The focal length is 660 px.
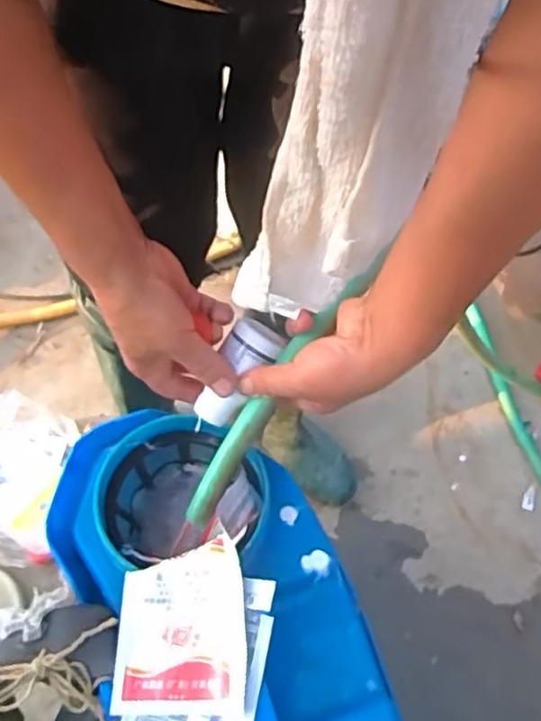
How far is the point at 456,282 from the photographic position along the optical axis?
1.187ft

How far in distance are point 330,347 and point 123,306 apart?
5.33 inches

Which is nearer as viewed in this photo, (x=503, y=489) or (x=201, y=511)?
(x=201, y=511)

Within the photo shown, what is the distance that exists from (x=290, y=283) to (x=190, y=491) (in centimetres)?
33.0

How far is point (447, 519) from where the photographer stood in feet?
3.24

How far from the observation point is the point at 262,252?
0.879 feet

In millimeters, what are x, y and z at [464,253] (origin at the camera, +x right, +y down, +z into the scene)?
(103, -57, 349)

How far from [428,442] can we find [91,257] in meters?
0.77

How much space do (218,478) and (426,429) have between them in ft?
2.11

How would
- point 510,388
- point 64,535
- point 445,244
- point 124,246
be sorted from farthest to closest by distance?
point 510,388 > point 64,535 > point 124,246 > point 445,244

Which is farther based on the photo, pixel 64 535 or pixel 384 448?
pixel 384 448

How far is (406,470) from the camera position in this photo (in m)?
1.03

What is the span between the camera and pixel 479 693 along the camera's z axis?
870mm

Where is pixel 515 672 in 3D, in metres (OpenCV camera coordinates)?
(0.325, 0.414, 0.884)

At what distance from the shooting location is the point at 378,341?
40.7 centimetres

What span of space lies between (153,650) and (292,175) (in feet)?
1.08

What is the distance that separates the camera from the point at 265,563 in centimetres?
49.0

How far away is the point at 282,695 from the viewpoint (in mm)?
445

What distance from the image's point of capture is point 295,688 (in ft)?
1.48

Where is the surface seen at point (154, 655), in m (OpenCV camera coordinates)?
(-0.074, 0.188, 0.428)

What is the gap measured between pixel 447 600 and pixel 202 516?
1.858 feet

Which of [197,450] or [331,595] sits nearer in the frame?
[331,595]

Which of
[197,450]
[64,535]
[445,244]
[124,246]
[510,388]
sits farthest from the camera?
[510,388]
